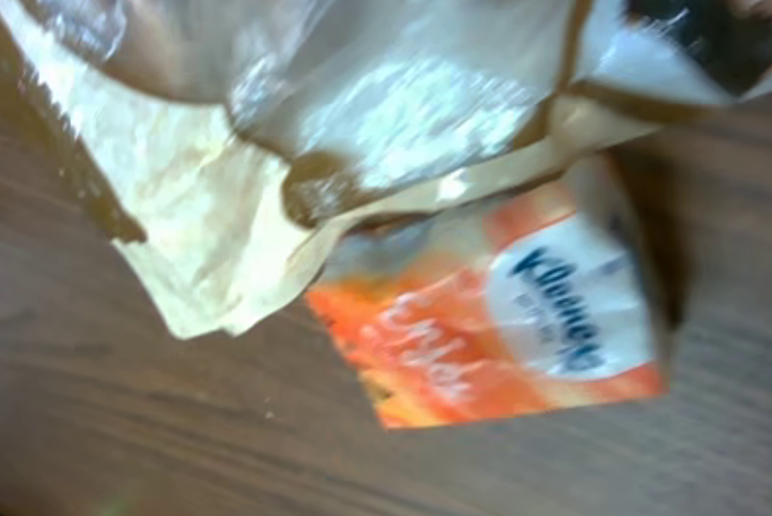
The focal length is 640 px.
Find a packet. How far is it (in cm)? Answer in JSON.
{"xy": [486, 309], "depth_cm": 13.0}
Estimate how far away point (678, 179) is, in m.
0.133
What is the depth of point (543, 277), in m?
0.124
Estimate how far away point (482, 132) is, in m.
0.132
